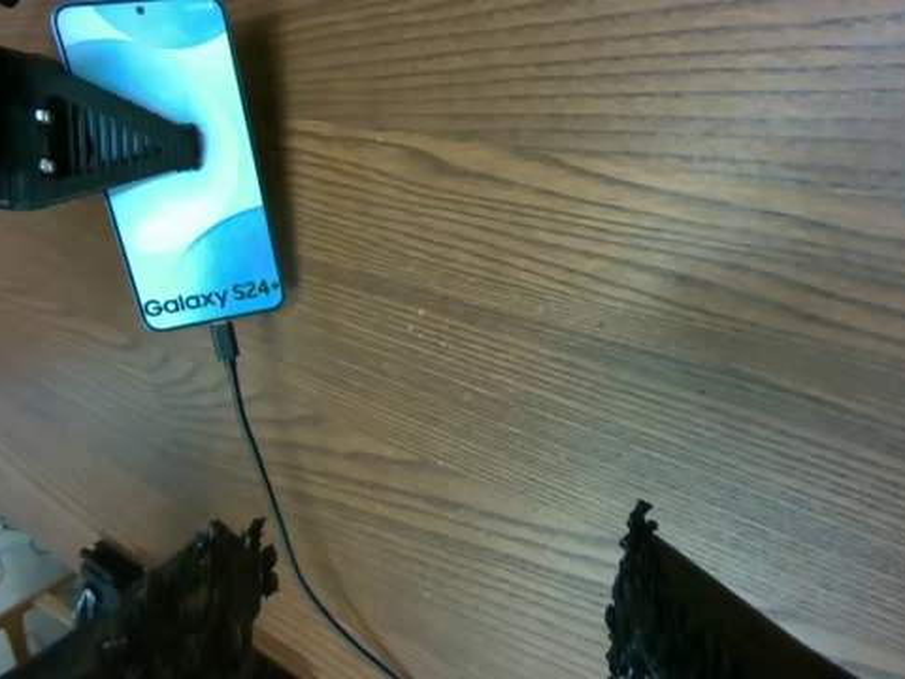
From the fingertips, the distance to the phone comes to 0.290 m.
